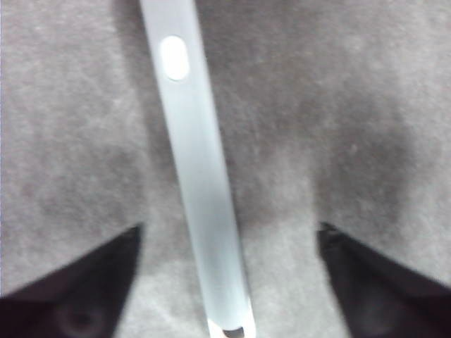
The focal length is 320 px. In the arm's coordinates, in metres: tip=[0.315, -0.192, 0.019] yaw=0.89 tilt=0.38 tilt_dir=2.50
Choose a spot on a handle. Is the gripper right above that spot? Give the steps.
Handle: at (201, 184)
Spot straight below the gripper: (230, 234)
Gap right in the image ≈ -0.012 m
Gap up in the image ≈ 0.021 m
Image right, in the arm's axes = (cos(yaw), sin(yaw)) = (cos(0.89), sin(0.89)) = (0.629, 0.777)
Image up, in the arm's axes = (-sin(yaw), cos(yaw)) = (-0.777, 0.629)
Move = gap right · image right + gap up · image up = -0.012 · (0.629, 0.777) + 0.021 · (-0.777, 0.629) = (-0.024, 0.004) m
Target = tip + move = (0.315, -0.192) + (-0.024, 0.004) = (0.291, -0.188) m
Length of the move = √((-0.024)² + 0.004²) = 0.024 m
Lined up (within 0.02 m)? 0.024 ≥ 0.02, so no
